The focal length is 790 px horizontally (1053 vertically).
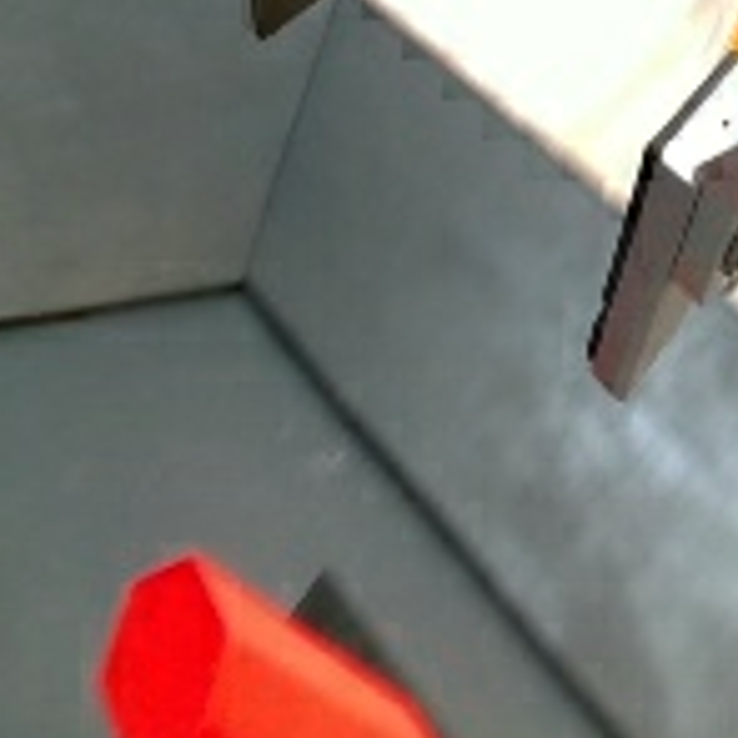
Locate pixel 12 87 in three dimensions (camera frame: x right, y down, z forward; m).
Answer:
(-0.201, -0.120, 0.440)

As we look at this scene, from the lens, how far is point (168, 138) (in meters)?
0.52

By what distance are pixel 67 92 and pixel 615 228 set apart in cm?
35.3

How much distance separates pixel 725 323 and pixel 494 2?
0.30 metres

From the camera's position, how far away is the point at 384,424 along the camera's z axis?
50.0 cm

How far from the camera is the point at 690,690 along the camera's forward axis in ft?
1.36

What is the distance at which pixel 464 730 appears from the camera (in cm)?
38.7

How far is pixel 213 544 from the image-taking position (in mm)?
400

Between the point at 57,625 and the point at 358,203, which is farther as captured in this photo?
the point at 358,203

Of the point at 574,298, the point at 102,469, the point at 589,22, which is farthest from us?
the point at 589,22

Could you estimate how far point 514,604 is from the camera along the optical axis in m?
0.45

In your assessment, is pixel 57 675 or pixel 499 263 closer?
pixel 57 675

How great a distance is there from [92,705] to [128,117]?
285 mm

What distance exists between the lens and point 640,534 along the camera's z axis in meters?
0.45

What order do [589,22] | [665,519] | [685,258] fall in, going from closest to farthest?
[685,258] → [665,519] → [589,22]

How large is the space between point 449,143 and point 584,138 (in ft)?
0.43

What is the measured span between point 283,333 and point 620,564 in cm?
24.4

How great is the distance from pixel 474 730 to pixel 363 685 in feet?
0.42

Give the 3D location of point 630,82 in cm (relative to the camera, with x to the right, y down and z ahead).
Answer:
(20.4, -16.7, 59.8)

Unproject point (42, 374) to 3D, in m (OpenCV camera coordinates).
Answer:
(-0.177, 0.002, 0.430)

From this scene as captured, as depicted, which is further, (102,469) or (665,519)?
(665,519)

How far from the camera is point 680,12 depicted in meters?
0.57

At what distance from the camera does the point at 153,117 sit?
50.9 cm
